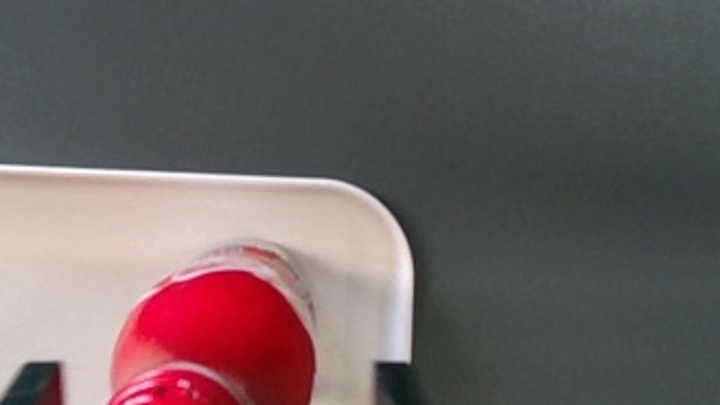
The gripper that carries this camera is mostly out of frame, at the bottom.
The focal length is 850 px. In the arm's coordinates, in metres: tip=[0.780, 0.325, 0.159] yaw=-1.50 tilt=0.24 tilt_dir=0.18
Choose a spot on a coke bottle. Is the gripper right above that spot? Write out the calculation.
Coke bottle: at (202, 397)
Spot straight below the gripper: (206, 400)
Offset right in the image ≈ 0.000 m
Offset up in the image ≈ 0.004 m
Image right, in the arm's axes = (cos(yaw), sin(yaw)) = (cos(-1.50), sin(-1.50)) = (0.071, -0.997)
Image up, in the arm's axes = (-sin(yaw), cos(yaw)) = (0.997, 0.071)
Move = offset right × image right + offset up × image up = 0.000 × (0.071, -0.997) + 0.004 × (0.997, 0.071) = (0.004, 0.000) m
Goal = tip + move = (0.780, 0.325) + (0.004, 0.000) = (0.784, 0.325) m
Distance to move = √(0.004² + 0.000²) = 0.004 m
Lined up (within 0.02 m)? 0.004 < 0.02, so yes
